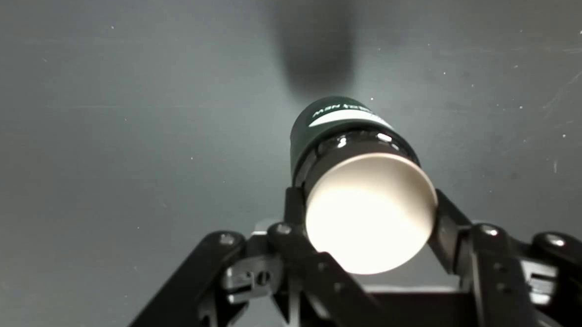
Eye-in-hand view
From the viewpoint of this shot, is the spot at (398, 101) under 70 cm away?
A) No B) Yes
B)
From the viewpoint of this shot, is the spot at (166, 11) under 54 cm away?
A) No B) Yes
B)
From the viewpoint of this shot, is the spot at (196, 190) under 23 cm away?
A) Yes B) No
B)
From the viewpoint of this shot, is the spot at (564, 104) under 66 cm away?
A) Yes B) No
A)
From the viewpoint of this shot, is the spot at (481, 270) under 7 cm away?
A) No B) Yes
A)
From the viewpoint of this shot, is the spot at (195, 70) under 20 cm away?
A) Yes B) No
B)
